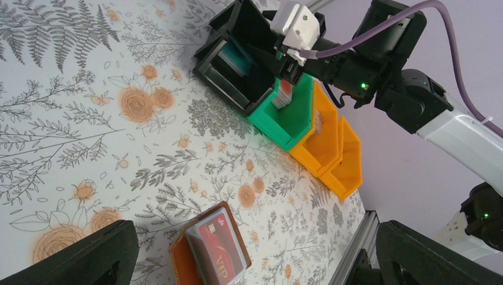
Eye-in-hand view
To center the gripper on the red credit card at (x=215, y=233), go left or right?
The red credit card at (x=215, y=233)? left.

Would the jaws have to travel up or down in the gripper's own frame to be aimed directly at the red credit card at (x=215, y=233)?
You'd move down.

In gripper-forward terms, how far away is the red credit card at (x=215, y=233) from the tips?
It's 0.190 metres.

